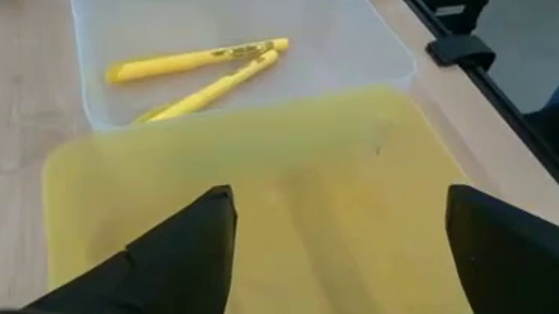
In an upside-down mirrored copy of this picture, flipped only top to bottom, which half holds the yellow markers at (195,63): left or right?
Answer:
left
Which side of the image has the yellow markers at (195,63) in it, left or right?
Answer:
left
